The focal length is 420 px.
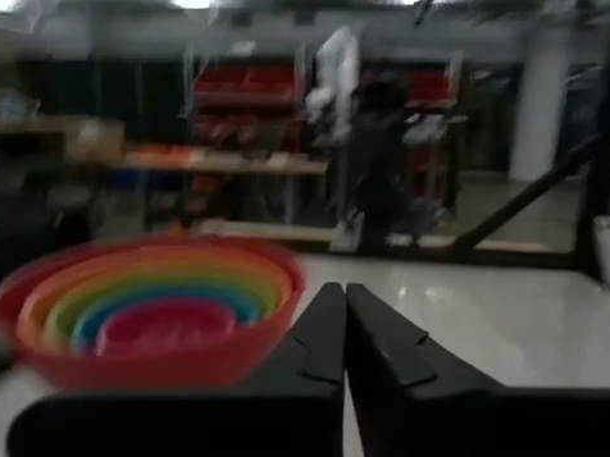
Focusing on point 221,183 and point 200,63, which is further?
point 200,63

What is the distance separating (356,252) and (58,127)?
10.184ft

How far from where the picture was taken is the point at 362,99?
580 millimetres

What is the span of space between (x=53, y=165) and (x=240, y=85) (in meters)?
1.617

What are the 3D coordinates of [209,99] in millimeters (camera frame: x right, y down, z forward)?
(-831, -1129, 3646)

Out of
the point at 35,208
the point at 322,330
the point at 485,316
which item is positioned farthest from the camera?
the point at 35,208

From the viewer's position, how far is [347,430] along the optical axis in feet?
1.104

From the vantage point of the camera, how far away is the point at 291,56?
3.724 metres

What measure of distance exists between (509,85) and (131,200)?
3576 millimetres

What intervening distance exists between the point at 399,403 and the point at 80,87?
4.282 meters

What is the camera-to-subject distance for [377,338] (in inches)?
2.94

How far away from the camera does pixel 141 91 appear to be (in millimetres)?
3662

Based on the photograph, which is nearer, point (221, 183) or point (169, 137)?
point (221, 183)

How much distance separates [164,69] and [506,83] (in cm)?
316.4

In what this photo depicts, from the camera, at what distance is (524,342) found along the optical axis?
470mm

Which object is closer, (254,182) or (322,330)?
(322,330)

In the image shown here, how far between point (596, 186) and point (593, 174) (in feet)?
0.062

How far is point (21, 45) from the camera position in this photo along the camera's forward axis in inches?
141.90

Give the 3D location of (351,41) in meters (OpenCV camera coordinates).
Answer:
(0.262, -1.045, 2.314)

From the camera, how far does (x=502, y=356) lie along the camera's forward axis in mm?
443

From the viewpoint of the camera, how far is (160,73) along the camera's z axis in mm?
3652

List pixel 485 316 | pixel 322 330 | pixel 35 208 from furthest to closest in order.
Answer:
pixel 35 208 > pixel 485 316 > pixel 322 330

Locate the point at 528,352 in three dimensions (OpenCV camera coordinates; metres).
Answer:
(0.248, 0.138, 0.449)
